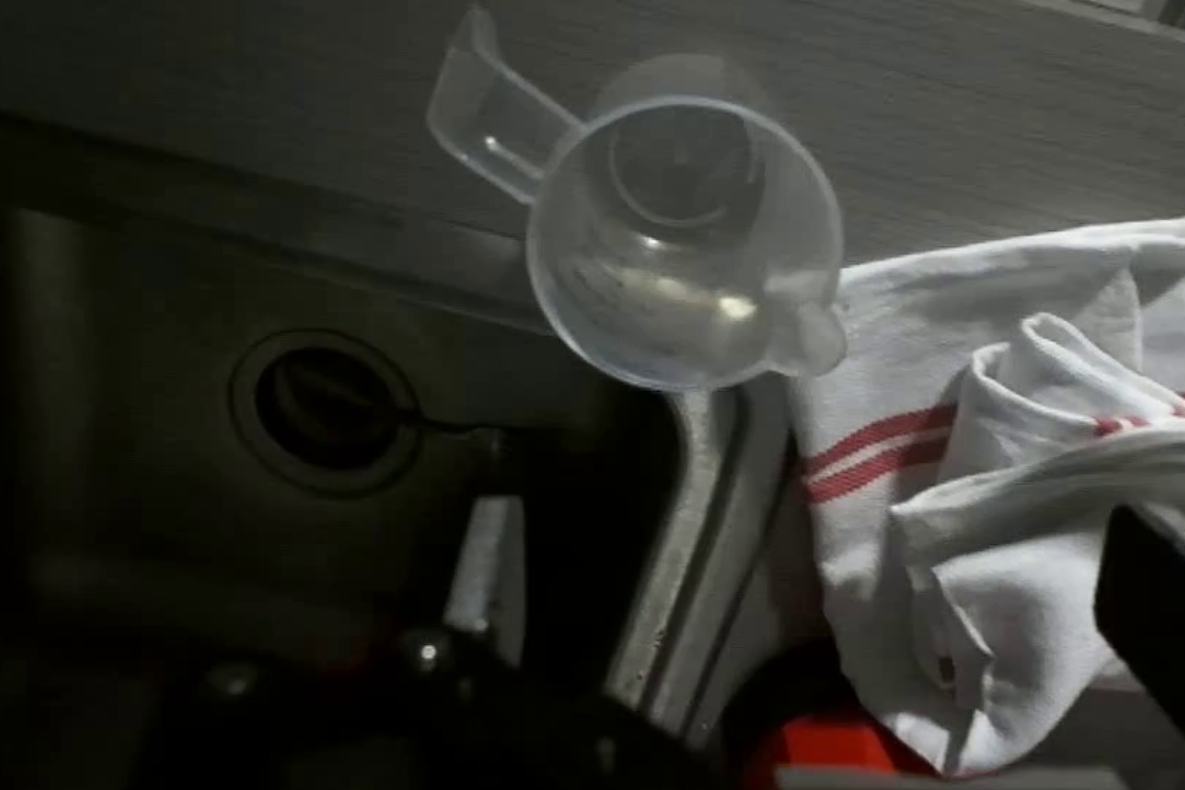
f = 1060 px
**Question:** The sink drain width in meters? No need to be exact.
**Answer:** 0.11

